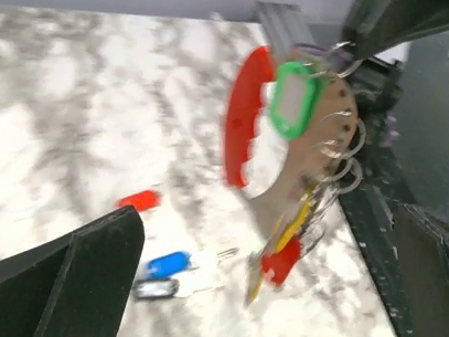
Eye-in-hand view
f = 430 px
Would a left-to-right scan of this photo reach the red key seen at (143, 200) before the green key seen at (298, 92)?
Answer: yes
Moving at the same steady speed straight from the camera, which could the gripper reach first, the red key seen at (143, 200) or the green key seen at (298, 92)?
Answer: the green key
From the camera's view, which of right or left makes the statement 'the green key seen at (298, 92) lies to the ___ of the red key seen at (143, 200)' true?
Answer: right
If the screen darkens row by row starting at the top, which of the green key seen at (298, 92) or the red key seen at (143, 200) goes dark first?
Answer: the green key
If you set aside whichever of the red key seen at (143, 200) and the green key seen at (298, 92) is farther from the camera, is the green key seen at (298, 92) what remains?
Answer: yes
